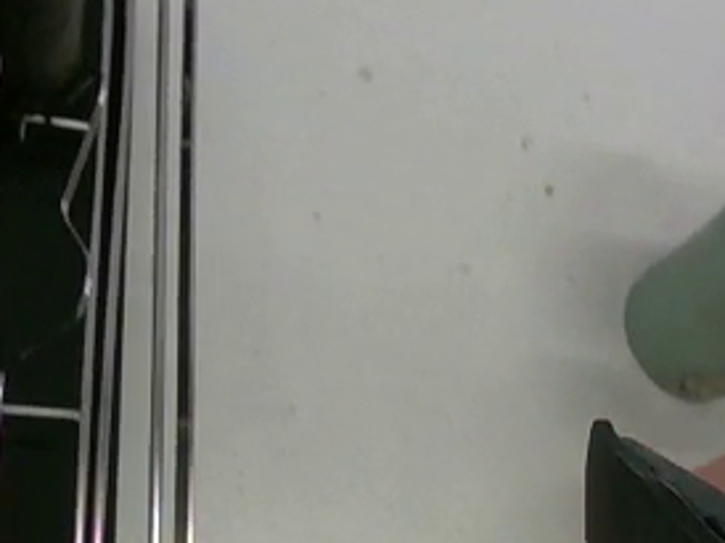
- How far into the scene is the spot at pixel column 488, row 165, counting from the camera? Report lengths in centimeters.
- 51.5 cm
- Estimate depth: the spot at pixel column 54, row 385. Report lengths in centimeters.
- 35.2 cm
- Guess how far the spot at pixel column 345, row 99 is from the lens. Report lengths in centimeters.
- 49.6 cm
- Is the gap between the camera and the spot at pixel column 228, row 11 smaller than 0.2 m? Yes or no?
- no
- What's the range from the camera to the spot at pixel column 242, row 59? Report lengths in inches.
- 19.0 in
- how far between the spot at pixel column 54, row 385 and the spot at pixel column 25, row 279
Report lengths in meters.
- 0.044 m
